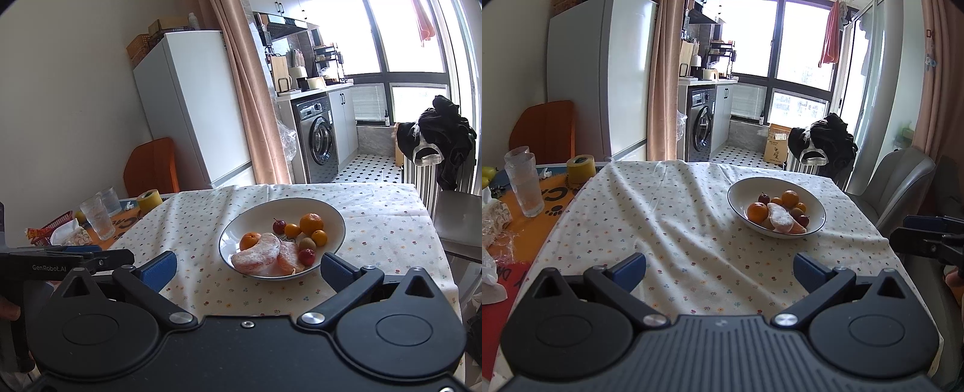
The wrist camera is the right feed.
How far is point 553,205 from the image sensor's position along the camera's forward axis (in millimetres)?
406

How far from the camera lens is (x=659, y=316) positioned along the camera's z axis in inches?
2.38

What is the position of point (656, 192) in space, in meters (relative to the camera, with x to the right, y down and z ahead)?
(-0.144, -0.020, 0.492)

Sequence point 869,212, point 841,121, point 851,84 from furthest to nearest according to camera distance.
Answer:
point 851,84, point 841,121, point 869,212

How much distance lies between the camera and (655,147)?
1.323 m

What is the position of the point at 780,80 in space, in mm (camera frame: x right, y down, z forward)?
(769, -1533, 2468)

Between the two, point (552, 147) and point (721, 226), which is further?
point (552, 147)

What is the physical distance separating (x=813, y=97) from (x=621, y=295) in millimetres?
2990

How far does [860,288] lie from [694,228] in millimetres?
344

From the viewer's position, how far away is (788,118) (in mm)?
2739

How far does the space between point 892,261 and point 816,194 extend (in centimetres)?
27.1

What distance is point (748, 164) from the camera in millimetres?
2526

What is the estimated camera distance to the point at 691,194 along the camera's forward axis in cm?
49.9

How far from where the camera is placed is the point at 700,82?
1655mm

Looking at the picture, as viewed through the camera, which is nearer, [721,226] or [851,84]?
[721,226]

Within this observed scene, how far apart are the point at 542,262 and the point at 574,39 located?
109.2 centimetres

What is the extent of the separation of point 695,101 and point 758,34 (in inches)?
63.20

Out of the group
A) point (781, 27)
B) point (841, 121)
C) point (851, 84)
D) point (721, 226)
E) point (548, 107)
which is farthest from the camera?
point (781, 27)

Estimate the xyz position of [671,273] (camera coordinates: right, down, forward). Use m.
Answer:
(-0.071, 0.107, 0.312)

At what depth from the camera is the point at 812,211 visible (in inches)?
17.95

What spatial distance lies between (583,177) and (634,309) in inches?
21.36

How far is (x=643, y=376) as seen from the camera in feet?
0.121

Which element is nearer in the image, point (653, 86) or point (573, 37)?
point (573, 37)
